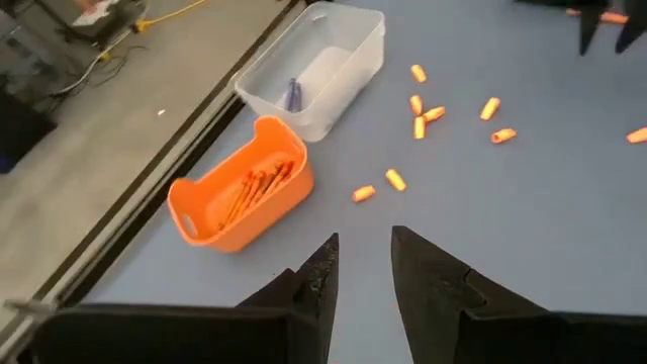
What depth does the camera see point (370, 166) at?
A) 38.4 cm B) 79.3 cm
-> A) 38.4 cm
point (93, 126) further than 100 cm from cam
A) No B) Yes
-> B) Yes
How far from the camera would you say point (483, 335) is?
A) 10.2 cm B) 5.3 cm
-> B) 5.3 cm
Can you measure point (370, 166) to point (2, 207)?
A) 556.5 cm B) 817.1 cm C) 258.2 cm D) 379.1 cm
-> C) 258.2 cm
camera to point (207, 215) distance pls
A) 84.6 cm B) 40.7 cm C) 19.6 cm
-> B) 40.7 cm
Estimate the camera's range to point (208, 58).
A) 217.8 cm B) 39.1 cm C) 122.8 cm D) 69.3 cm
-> A) 217.8 cm
